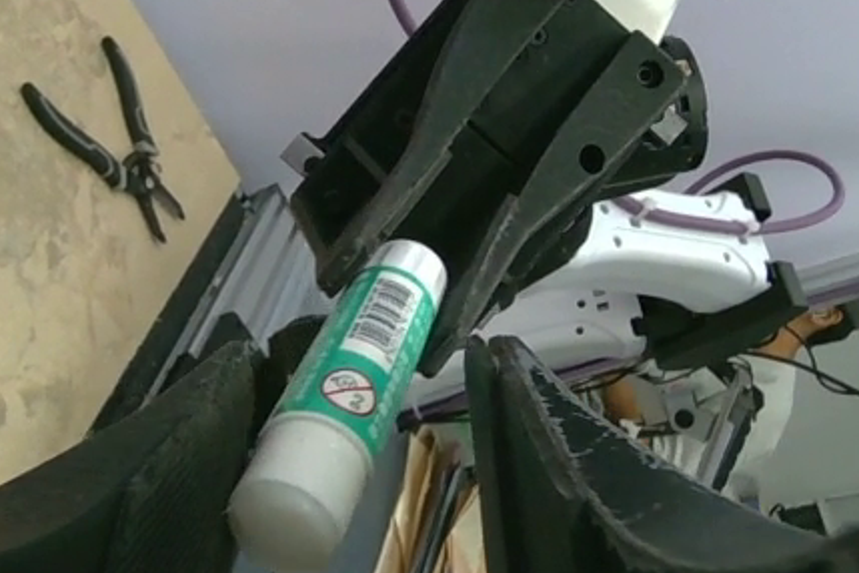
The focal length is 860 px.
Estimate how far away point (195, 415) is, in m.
0.103
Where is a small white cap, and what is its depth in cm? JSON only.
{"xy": [305, 479], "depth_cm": 11.9}
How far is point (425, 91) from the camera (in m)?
0.222
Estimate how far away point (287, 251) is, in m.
0.886
